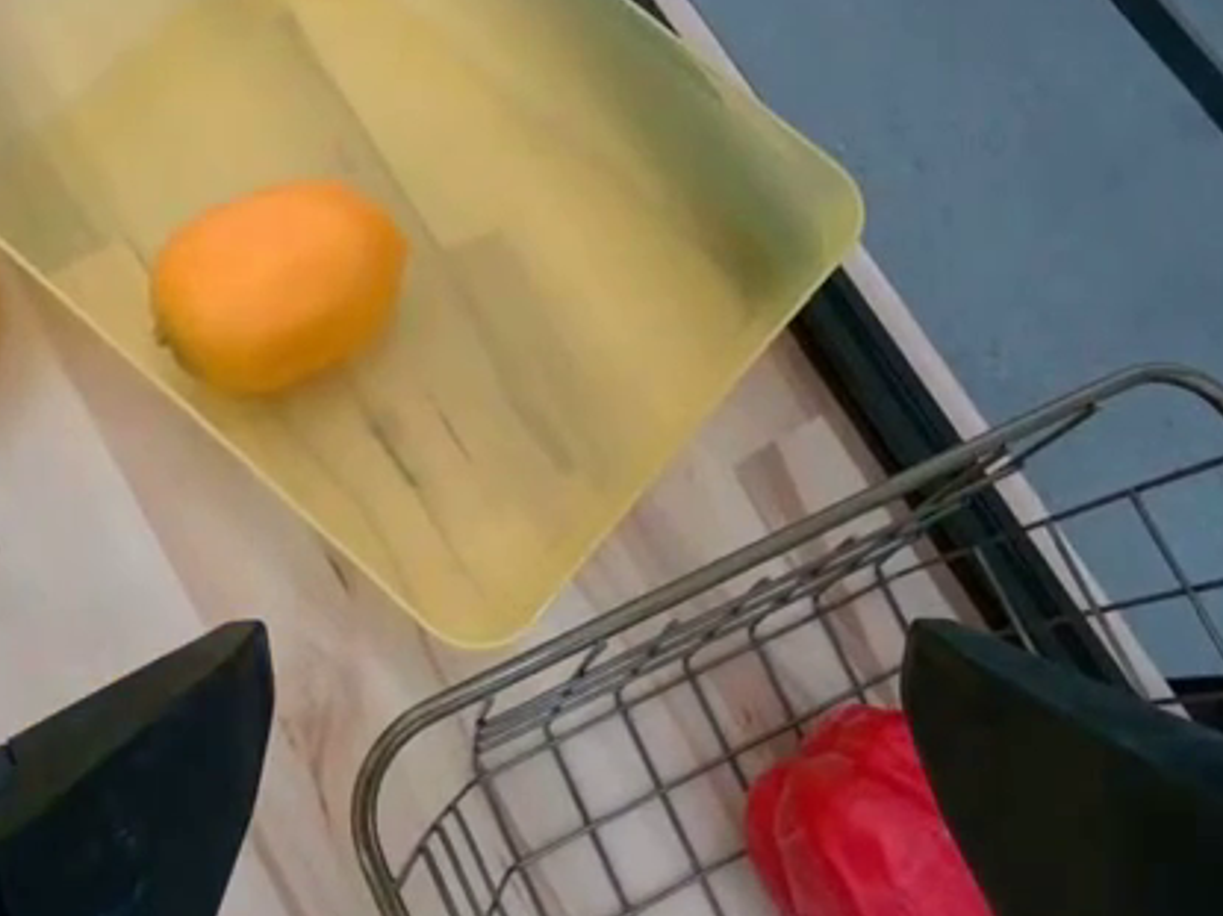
width of the orange lemon? No need to be exact. 6 centimeters or so.
how long is the thing, the orange lemon
No need to be exact. I'd guess 8 centimeters.
In the actual world, the orange lemon at (278, 281) is how far from the red toy pepper at (888, 849)? No need to be exact. About 22 centimeters, straight-line.
